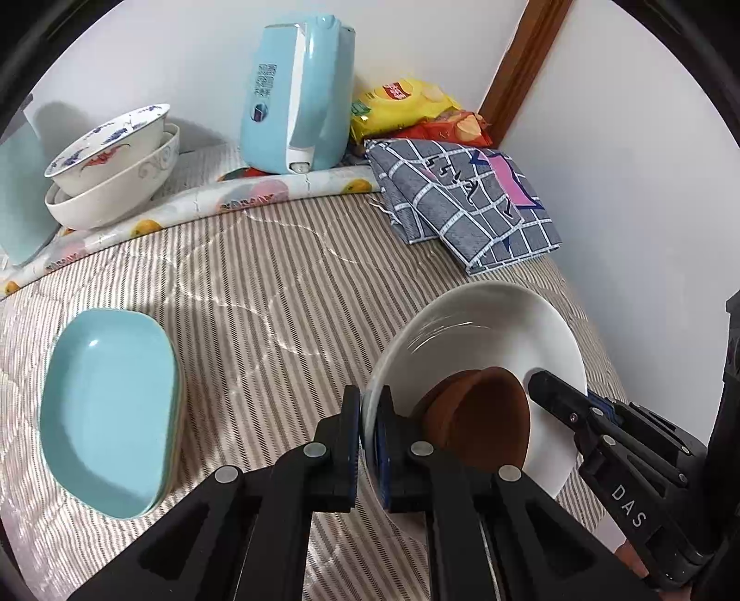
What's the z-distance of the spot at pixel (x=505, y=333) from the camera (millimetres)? 138
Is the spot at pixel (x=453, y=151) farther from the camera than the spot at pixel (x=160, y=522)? Yes
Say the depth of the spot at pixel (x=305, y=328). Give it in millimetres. 226
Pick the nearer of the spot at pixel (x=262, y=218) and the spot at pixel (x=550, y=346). spot at pixel (x=550, y=346)
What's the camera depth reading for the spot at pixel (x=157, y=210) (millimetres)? 224
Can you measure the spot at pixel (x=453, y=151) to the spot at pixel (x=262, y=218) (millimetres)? 248
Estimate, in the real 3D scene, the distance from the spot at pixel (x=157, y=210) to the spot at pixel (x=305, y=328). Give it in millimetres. 212
